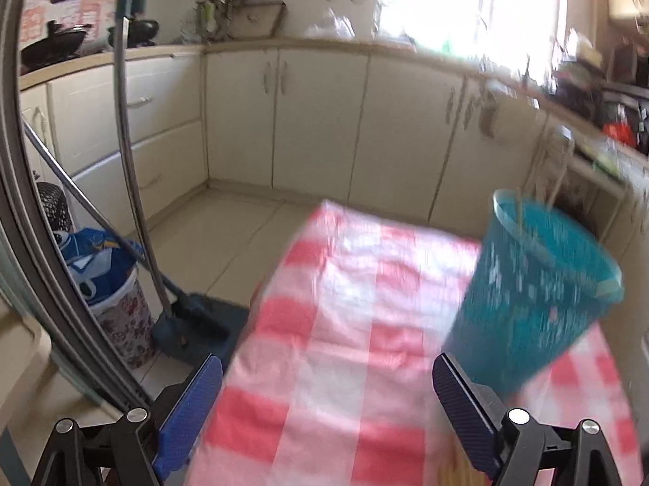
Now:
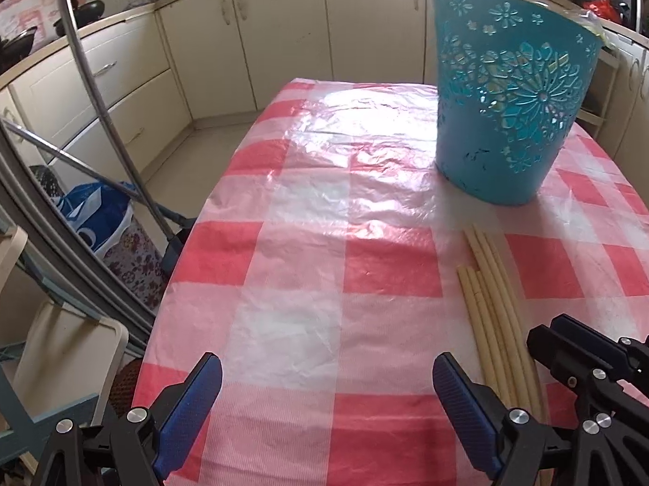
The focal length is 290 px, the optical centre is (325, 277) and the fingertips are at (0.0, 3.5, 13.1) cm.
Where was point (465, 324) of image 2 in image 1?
out of view
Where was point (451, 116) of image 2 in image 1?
[468, 329]
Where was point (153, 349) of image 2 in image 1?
out of view
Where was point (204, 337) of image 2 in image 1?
out of view
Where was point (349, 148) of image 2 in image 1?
[370, 328]
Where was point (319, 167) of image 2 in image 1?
[341, 345]
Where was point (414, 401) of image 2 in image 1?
out of view
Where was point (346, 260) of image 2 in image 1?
[355, 455]
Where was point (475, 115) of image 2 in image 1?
[487, 335]
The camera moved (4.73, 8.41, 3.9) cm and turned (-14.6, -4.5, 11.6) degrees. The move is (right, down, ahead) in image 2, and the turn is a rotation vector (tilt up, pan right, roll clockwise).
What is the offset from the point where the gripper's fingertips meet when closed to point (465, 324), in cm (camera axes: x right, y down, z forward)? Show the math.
Same point in image 1: out of view, so can't triangulate
Estimated depth ≈ 14.2 cm
Right of the camera ≈ 7.6 cm
Down from the camera ≈ 2.6 cm
From the fingertips = (right, down, depth) − fingertips = (7.6, 2.6, 14.2) − (0.0, 3.5, 13.1) = (7.6, -0.9, 1.1) cm
Would the fingertips close on that exact spot? no
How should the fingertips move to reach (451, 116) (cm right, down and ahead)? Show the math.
Same point in image 1: (468, 329)
Lens distortion: too large to triangulate
Estimated depth ≈ 17.2 cm
Right of the camera ≈ 9.2 cm
Down from the camera ≈ -11.7 cm
From the fingertips = (right, down, depth) − fingertips = (9.2, -11.7, 17.2) − (0.0, 3.5, 13.1) = (9.2, -15.2, 4.1) cm
Would the fingertips close on that exact spot? no
